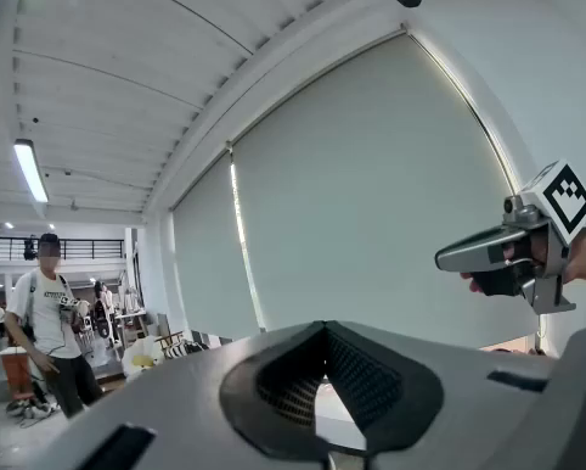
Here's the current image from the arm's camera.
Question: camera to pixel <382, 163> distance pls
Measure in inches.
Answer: I'd estimate 35.0 in.

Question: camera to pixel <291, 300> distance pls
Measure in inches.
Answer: I'd estimate 48.7 in.

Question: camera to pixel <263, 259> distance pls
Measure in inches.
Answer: I'd estimate 55.7 in.

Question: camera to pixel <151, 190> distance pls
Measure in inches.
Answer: I'd estimate 103.8 in.

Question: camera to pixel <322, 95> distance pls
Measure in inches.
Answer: I'd estimate 45.0 in.

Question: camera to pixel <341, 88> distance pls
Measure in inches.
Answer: I'd estimate 41.4 in.

